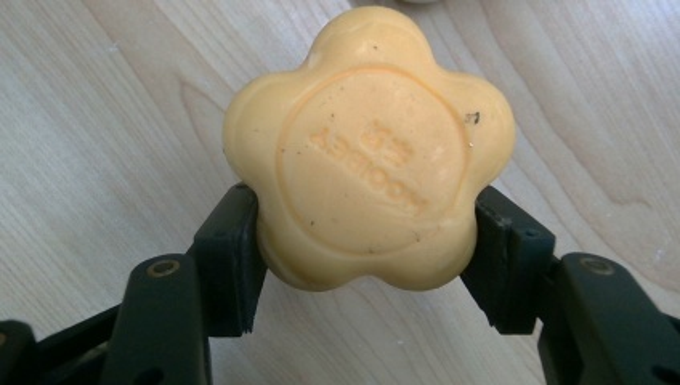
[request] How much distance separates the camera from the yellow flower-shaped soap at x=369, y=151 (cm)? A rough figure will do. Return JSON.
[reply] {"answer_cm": 7}
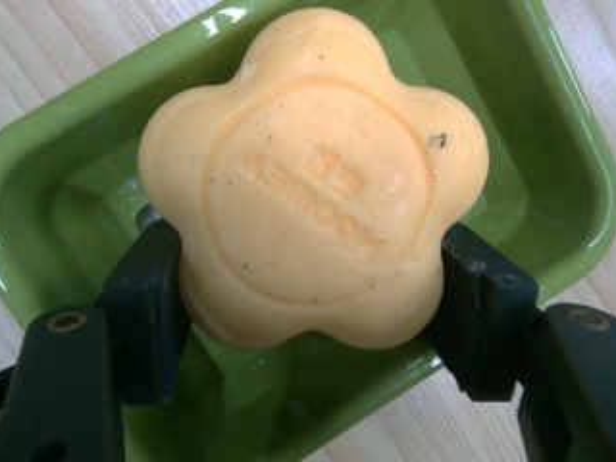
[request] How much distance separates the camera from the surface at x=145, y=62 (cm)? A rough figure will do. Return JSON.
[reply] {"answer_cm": 7}
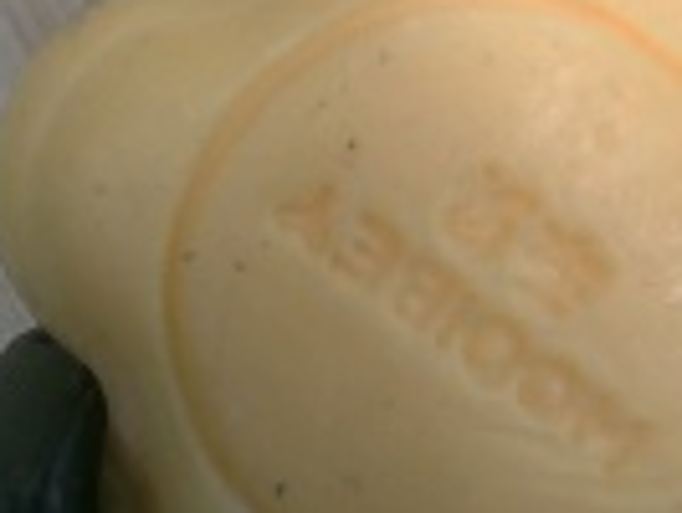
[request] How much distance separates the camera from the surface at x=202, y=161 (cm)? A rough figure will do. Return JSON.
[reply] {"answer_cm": 7}
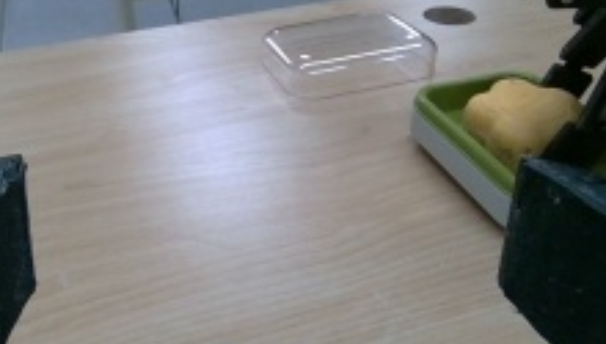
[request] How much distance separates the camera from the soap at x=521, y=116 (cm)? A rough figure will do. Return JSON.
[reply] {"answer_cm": 36}
